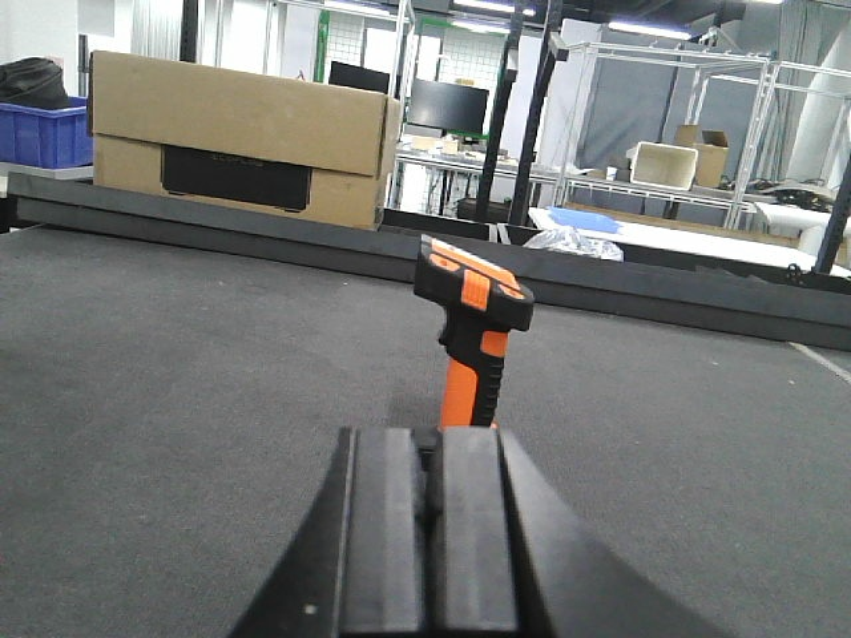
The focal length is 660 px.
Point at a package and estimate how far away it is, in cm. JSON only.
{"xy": [299, 149], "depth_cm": 108.8}
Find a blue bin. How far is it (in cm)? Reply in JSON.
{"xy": [40, 138], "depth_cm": 174.5}
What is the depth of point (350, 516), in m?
0.087
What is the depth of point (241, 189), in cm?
111.5
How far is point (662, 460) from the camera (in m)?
0.617
